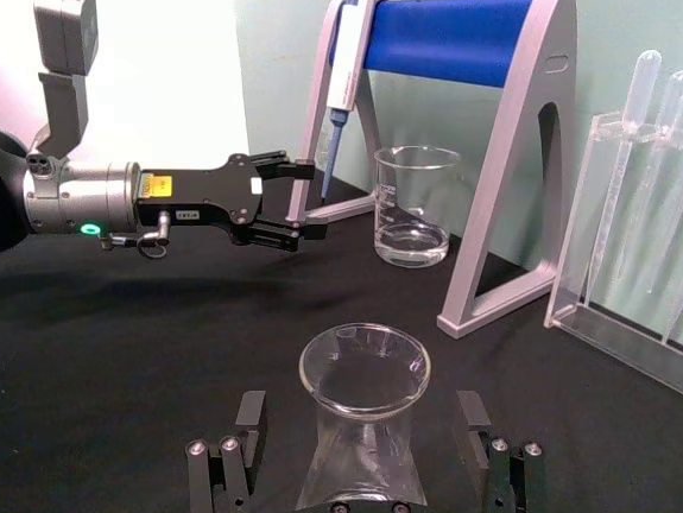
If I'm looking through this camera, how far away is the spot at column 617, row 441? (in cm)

30.8 cm from the camera.

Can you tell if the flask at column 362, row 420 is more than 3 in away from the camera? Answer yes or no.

Yes.

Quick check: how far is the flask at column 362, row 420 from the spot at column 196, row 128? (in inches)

They're about 39.4 in apart.

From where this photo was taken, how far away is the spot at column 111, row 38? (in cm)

About 88.4 cm from the camera.

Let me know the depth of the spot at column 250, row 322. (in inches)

Around 16.9 in.

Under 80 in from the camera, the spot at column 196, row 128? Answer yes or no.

Yes.

